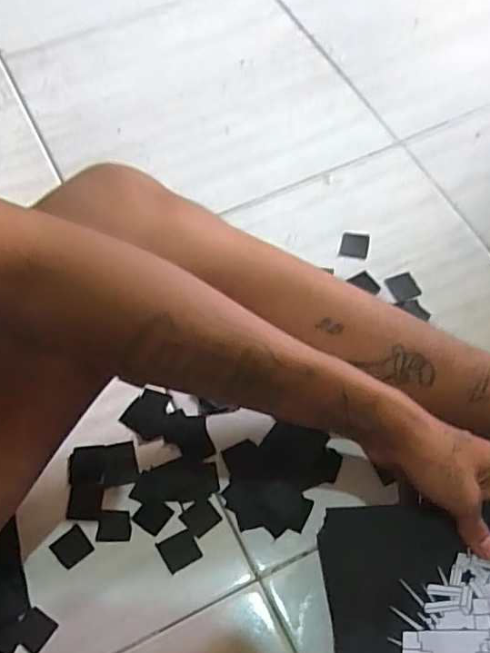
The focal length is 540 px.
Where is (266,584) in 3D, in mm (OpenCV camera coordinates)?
(19, 231, 442)

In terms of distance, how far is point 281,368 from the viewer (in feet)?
1.124

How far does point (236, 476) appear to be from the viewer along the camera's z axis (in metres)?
0.503

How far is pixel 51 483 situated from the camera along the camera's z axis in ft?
1.648

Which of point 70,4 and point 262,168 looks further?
point 70,4

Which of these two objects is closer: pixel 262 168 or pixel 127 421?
pixel 127 421

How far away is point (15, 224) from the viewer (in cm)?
30.5

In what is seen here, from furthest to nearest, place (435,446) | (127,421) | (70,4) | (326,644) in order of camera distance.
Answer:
1. (70,4)
2. (127,421)
3. (326,644)
4. (435,446)

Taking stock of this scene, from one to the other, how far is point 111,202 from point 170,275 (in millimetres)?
113

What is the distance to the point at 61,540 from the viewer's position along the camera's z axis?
0.478 metres

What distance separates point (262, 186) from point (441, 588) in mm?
527

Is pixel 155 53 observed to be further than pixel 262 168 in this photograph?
Yes

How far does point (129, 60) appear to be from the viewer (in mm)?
869

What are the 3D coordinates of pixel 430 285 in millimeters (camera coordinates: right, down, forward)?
(212, -42, 620)

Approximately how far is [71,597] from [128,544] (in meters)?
0.067

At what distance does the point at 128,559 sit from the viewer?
469 mm

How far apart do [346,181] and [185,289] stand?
437 millimetres

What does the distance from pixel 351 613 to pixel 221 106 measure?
66.1 cm

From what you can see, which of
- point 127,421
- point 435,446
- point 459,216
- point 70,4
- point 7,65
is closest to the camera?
point 435,446

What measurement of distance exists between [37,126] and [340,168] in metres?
0.398

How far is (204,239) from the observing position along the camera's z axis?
424 mm

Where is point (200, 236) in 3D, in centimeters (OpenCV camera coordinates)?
(-3.1, -6.1, 42.3)

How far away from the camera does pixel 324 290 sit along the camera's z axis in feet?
1.451
